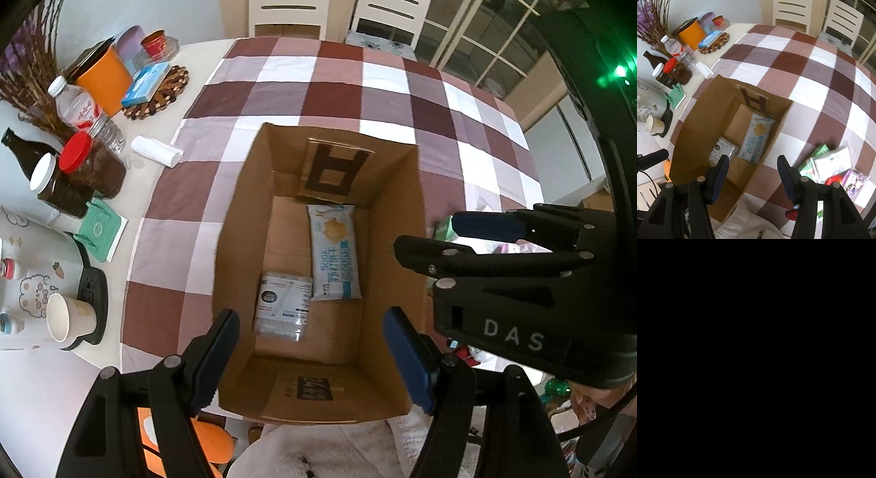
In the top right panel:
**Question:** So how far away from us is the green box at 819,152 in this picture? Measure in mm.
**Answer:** 240 millimeters

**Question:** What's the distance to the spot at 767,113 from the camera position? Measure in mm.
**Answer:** 257 millimeters

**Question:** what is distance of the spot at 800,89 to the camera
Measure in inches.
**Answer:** 13.0 inches

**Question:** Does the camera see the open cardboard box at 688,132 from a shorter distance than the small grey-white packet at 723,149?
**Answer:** yes

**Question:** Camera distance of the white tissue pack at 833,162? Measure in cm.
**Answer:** 19.9 centimeters

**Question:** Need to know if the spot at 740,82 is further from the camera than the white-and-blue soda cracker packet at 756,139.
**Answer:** no

